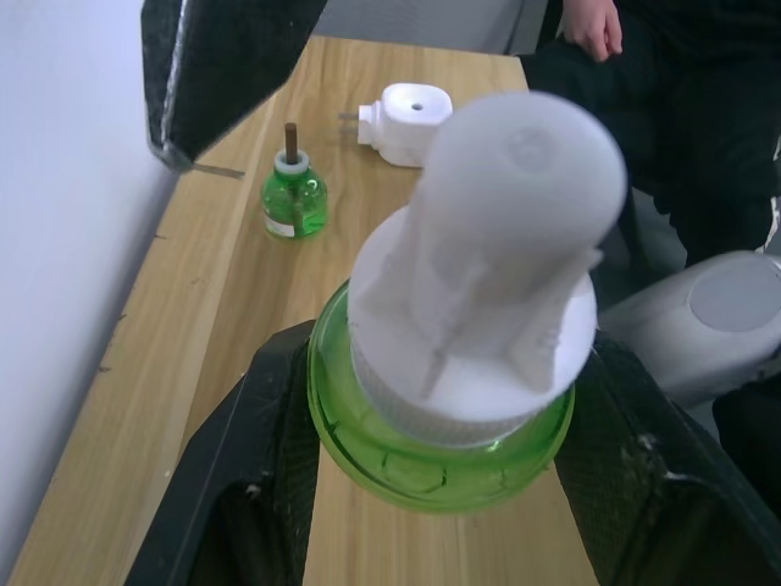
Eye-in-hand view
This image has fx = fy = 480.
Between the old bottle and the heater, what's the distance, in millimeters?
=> 108 mm
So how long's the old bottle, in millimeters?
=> 73 mm
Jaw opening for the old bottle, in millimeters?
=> 36 mm
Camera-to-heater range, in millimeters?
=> 346 mm
